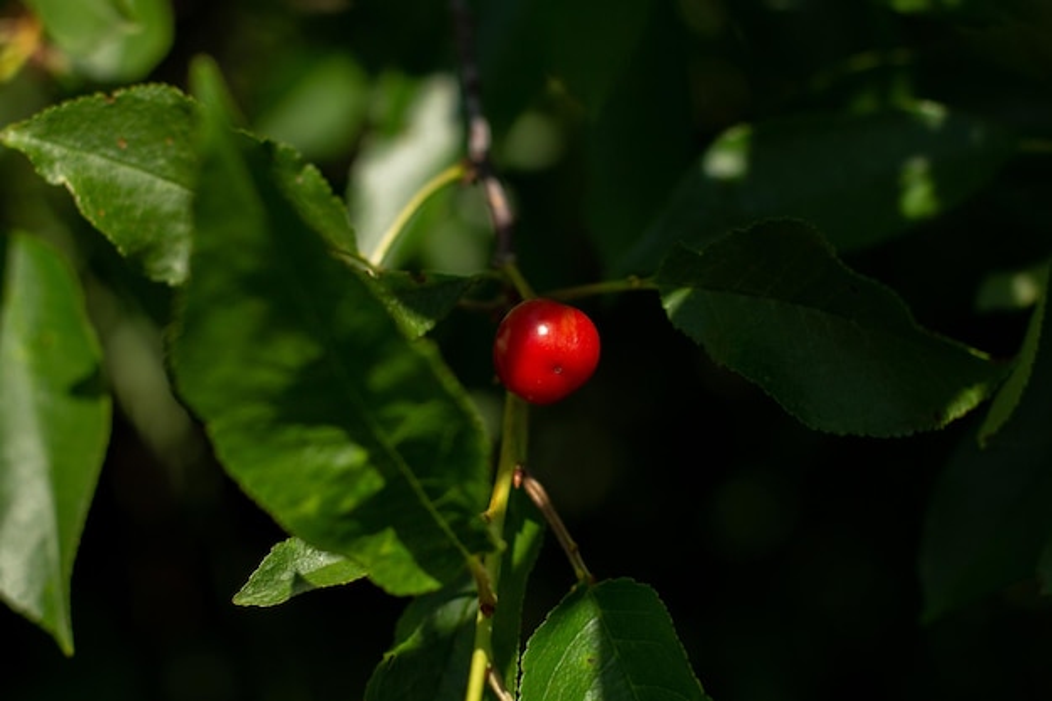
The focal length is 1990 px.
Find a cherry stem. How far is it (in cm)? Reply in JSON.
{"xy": [553, 523], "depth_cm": 21.3}
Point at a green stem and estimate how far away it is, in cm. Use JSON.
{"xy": [414, 209], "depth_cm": 25.3}
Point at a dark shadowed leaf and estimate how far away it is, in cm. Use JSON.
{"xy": [831, 177], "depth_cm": 26.6}
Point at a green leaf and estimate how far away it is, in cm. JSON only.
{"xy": [323, 385], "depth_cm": 17.6}
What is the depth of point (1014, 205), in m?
0.303
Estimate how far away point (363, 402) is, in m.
0.178
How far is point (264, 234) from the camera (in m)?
0.165
